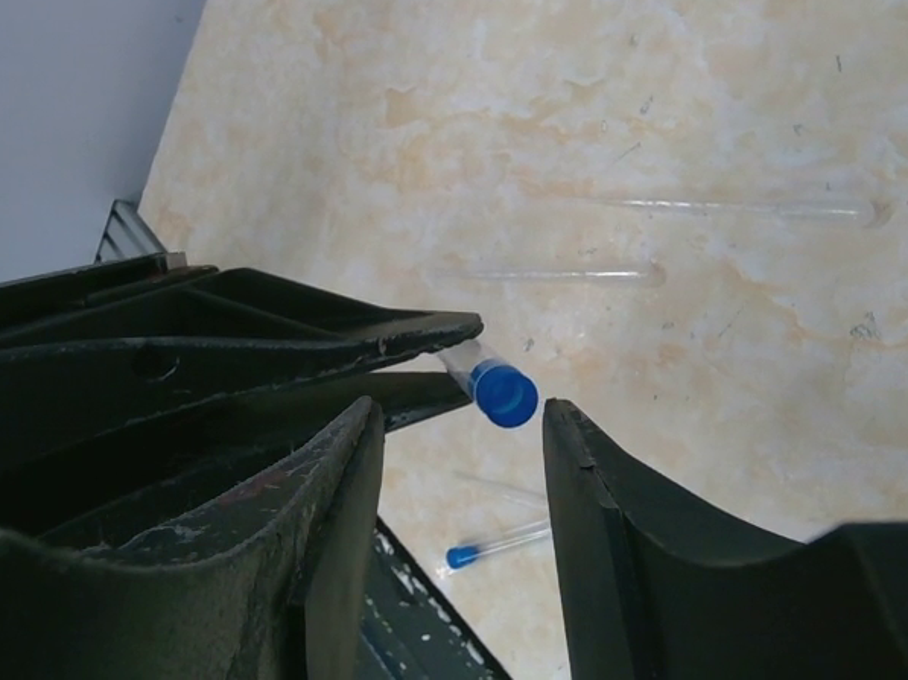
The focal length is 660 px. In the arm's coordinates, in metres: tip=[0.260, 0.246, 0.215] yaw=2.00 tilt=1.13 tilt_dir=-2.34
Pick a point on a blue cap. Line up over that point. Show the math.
Blue cap: pixel (504, 394)
Going straight down, the gripper lands at: (736, 410)
Gap right in the picture ≈ 0.008 m (measured in the arm's xy plane; from this camera angle, the point appears left of the landing spot)
Gap up in the picture ≈ 0.003 m
Picture right, in the arm's axes = (cos(yaw), sin(yaw)) = (cos(2.00), sin(2.00)) = (-0.416, 0.909)
Picture up, in the arm's axes = (-sin(yaw), cos(yaw)) = (-0.909, -0.416)
Move = gap right × picture right + gap up × picture up = 0.008 × (-0.416, 0.909) + 0.003 × (-0.909, -0.416) = (-0.006, 0.006) m
Goal = tip + move = (0.260, 0.246) + (-0.006, 0.006) = (0.254, 0.252) m
Length of the move = √((-0.006)² + 0.006²) = 0.008 m
Lined up before the move (within 0.02 m)? 0.008 < 0.02, so yes
